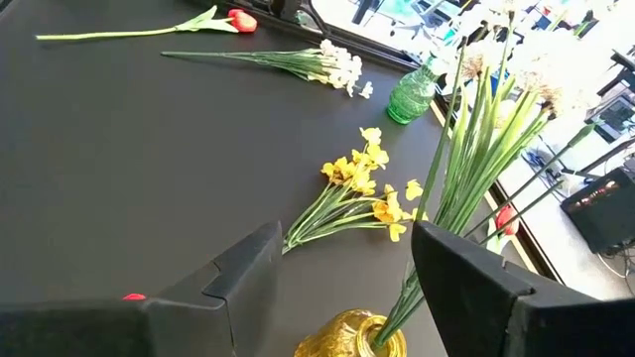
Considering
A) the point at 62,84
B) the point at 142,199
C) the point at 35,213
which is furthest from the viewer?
the point at 62,84

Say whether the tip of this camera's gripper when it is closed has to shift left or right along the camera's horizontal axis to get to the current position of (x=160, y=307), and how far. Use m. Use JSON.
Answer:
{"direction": "left", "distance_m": 0.030}

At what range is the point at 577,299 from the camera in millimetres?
60

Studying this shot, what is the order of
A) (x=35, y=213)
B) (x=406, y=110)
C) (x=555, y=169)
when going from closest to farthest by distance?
1. (x=35, y=213)
2. (x=406, y=110)
3. (x=555, y=169)

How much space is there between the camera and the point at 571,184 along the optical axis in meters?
3.26

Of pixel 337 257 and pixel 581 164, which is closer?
pixel 337 257

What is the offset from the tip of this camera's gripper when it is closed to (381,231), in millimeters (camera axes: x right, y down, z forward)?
(64, 49, 310)

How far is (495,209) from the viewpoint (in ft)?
1.76

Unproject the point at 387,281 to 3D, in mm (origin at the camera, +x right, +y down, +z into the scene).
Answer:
(73, 118, 375)

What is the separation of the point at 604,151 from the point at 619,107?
0.60m

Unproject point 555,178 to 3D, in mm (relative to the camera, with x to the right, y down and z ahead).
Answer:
(2331, -16, 3234)

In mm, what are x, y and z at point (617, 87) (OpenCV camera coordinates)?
(3032, -950, 3311)

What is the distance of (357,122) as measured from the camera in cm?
56.3

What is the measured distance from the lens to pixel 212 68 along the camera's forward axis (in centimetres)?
48.7

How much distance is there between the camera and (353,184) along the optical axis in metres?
0.41

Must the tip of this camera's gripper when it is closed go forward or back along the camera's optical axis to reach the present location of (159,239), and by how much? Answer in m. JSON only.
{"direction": "forward", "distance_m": 0.184}

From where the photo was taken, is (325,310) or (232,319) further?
(325,310)

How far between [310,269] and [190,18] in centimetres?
47.9

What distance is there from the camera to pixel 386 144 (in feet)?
1.83

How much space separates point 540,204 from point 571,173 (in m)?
0.95

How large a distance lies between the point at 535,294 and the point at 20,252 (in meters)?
0.33

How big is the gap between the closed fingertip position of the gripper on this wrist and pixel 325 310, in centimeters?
23.7

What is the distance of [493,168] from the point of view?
176mm

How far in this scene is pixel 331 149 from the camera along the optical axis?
0.48 meters

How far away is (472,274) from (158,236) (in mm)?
291

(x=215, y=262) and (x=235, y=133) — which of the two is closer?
(x=215, y=262)

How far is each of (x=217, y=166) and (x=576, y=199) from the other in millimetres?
3429
